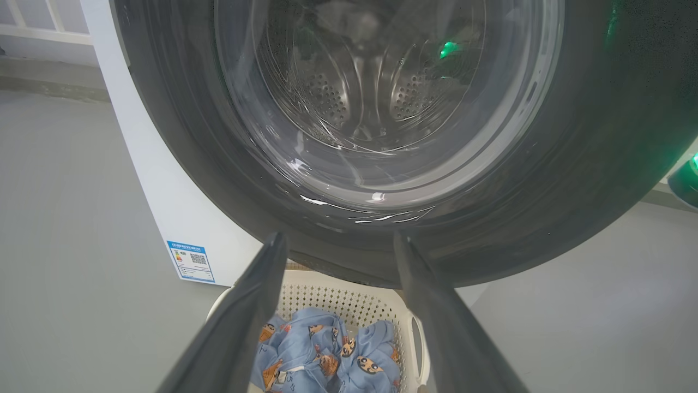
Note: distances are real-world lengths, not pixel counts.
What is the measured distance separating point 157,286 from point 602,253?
45.44 inches

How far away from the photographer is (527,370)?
48.1cm

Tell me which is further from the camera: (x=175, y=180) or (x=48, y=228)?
(x=48, y=228)

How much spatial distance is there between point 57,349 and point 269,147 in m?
0.47

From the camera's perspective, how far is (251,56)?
289mm

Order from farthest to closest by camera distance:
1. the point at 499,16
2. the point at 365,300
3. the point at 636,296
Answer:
the point at 636,296 > the point at 365,300 > the point at 499,16

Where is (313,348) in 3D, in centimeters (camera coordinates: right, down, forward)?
(-4.9, 23.2, 39.0)

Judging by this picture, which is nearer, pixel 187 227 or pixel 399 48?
pixel 399 48

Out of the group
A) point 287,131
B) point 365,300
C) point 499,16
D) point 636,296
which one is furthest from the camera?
point 636,296

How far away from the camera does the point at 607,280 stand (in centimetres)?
68.9

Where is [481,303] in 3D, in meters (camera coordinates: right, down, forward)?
(0.292, 0.249, 0.583)

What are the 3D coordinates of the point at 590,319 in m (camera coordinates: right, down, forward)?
(0.548, 0.294, 0.583)

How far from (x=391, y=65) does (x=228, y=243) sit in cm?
35.6

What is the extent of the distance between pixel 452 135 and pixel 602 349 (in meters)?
0.60

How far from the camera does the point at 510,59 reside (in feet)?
0.86

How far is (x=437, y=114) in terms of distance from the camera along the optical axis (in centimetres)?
32.7

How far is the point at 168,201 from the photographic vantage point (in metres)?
0.39

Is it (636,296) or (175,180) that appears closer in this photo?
(175,180)

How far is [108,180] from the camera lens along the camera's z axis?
0.71 meters

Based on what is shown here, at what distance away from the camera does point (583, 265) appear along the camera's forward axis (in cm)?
72.2

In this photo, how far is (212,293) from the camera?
1.674ft

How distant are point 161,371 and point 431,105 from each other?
0.54 meters

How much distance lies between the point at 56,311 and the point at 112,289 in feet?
0.28
